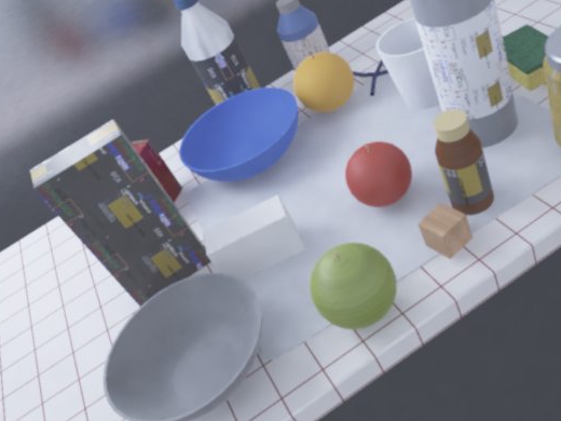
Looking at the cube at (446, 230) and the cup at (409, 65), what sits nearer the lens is the cube.
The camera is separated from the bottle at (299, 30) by 85.6 cm.
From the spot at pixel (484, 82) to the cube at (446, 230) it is 16.2 cm.
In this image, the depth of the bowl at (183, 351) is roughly 62.6 cm.
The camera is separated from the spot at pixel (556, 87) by 55.6 cm.
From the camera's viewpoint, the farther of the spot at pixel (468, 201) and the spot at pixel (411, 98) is the spot at pixel (411, 98).
